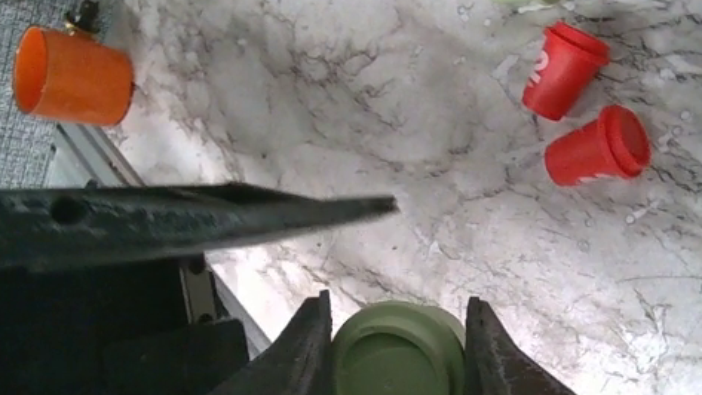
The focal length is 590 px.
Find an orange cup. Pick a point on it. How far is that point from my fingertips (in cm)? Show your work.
Where the fingertips would meet: pixel (389, 316), depth ≈ 14.9 cm
Orange cup: pixel (70, 77), depth ≈ 54.7 cm
Forward = object depth - fingertip depth = 54.7 - 14.9 = 39.8 cm
Right of the fingertips ≈ -31.8 cm
Down from the fingertips ≈ -17.7 cm
Total distance = sqrt(forward^2 + right^2 + down^2) = sqrt(39.8^2 + (-31.8)^2 + (-17.7)^2) = 53.9 cm
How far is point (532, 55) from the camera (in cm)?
32.5
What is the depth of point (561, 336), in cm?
31.2
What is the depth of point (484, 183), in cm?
34.2
